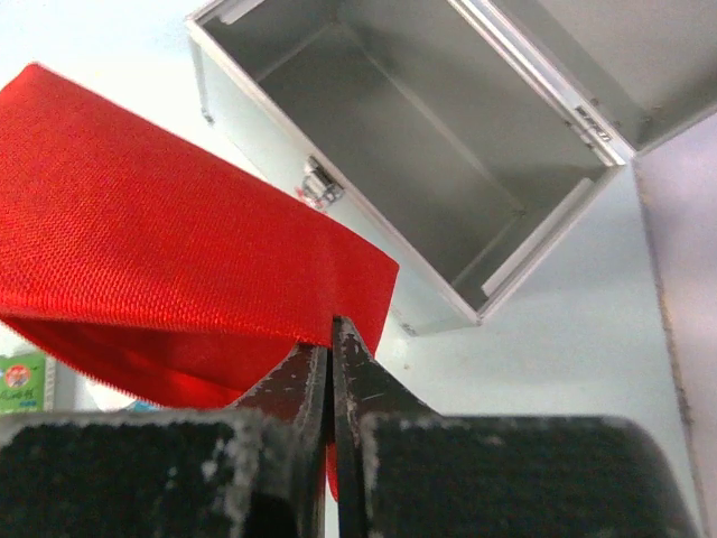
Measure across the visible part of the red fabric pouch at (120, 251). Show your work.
Actual size ≈ 8.5 cm
Endpoints: (76, 369), (166, 132)
Size in the image = √((166 - 76)² + (369 - 132)²) = 254 px
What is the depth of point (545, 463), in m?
0.032
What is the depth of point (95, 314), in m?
0.113
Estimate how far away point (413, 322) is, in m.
0.361
